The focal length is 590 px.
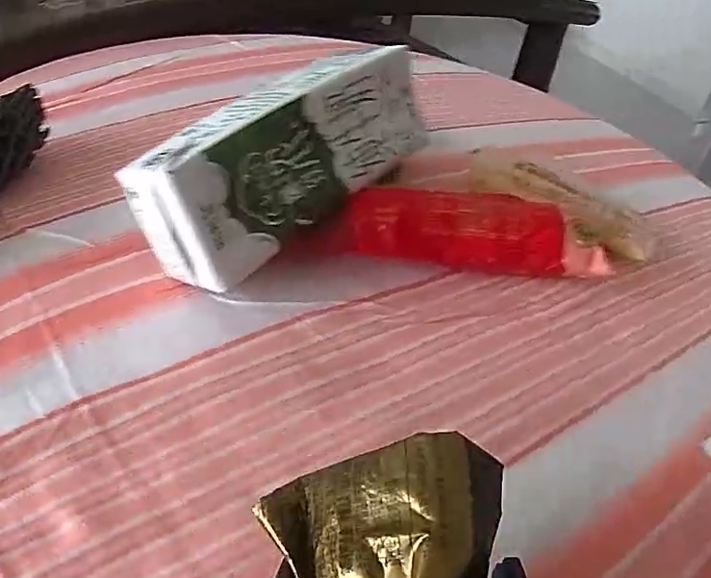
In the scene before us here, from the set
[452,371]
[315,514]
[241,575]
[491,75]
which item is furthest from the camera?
[491,75]

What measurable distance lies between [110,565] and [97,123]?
0.852ft

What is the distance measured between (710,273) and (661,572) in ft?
0.651

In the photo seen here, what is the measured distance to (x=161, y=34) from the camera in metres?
0.438

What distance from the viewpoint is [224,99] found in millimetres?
345

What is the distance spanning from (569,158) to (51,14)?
41.2 cm

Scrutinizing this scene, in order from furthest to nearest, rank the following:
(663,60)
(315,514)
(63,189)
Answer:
(663,60), (63,189), (315,514)

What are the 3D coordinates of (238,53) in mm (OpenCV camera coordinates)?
(-87, -179, 411)

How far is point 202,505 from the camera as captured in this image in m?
0.147

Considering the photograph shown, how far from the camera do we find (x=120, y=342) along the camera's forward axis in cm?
18.8

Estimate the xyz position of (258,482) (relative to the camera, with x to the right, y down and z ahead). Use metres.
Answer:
(-0.027, 0.052, 0.155)

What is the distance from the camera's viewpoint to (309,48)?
43.7cm

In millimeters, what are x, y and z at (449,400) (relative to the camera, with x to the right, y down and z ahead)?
(30, 36, 186)

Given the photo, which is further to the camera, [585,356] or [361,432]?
[585,356]

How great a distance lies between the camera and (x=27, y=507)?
0.138 metres

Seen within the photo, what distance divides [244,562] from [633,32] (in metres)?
2.694

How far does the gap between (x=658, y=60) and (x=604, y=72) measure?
247 mm

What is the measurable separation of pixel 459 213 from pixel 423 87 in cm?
21.1

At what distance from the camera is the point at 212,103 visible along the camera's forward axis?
339 mm

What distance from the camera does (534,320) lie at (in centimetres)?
22.4

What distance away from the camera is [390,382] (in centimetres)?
18.9
